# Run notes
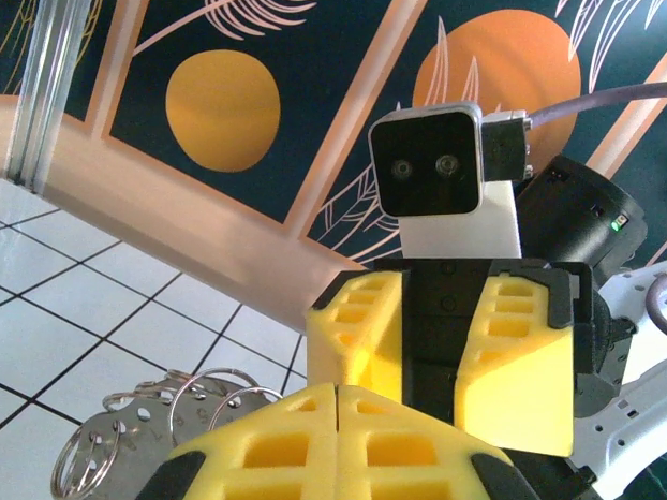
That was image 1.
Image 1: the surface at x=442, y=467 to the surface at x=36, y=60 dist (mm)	764
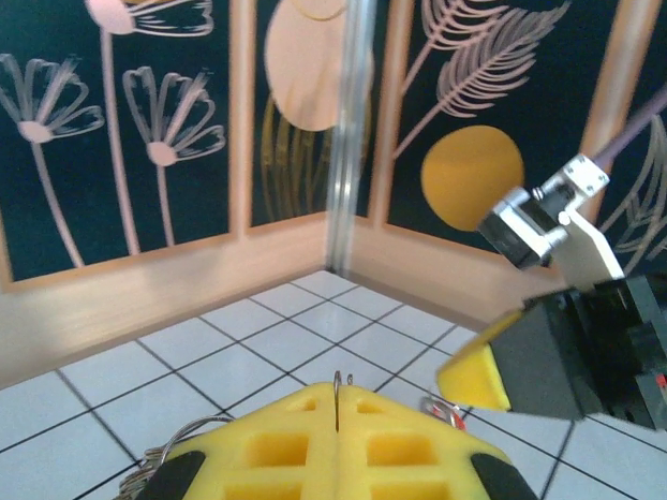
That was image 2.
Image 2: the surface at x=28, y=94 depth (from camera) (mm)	438
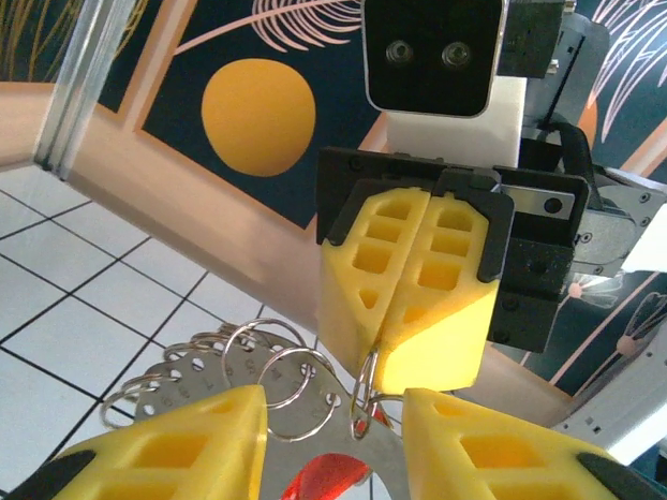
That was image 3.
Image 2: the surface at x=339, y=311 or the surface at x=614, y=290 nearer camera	surface at x=614, y=290
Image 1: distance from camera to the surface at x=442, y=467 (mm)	61
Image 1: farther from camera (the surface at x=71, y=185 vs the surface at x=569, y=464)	surface at x=71, y=185
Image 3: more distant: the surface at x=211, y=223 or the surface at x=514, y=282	surface at x=211, y=223
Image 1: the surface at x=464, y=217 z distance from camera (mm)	177
